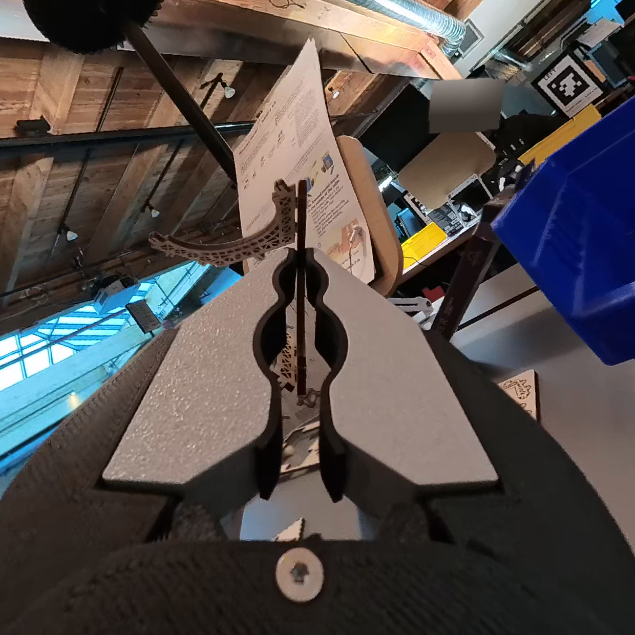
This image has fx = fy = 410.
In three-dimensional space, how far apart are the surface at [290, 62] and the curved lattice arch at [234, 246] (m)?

Roughly 3.831 meters.

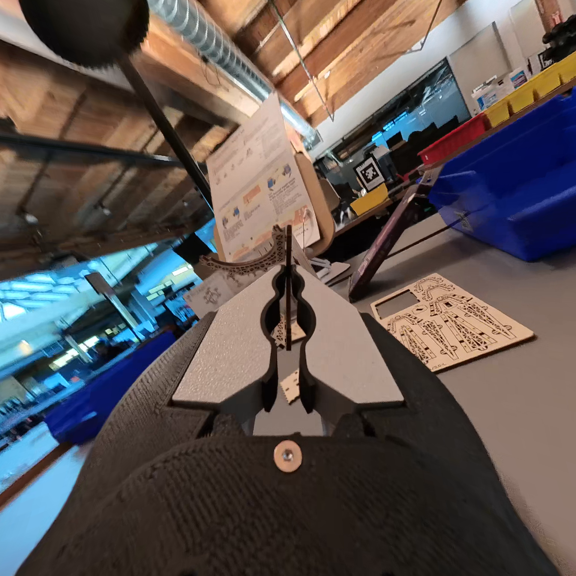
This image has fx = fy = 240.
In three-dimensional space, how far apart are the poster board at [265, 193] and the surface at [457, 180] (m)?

Roughly 0.423 meters.

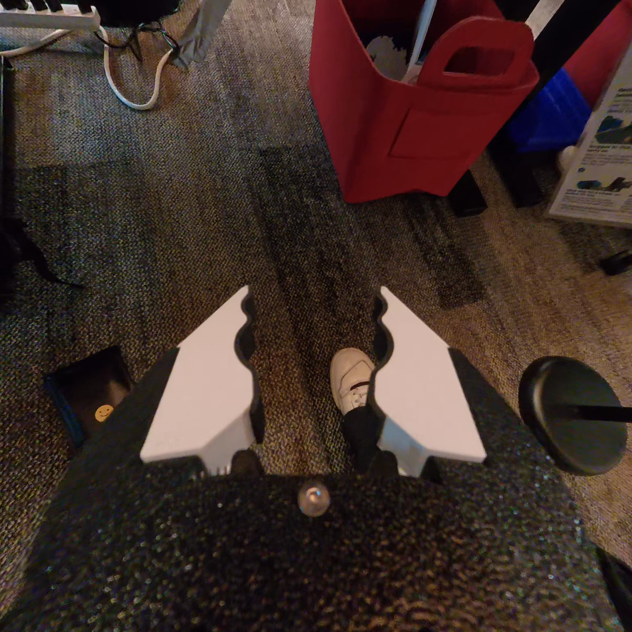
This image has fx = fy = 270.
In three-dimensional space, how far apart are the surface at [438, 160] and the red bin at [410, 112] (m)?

Roughly 0.155 meters.

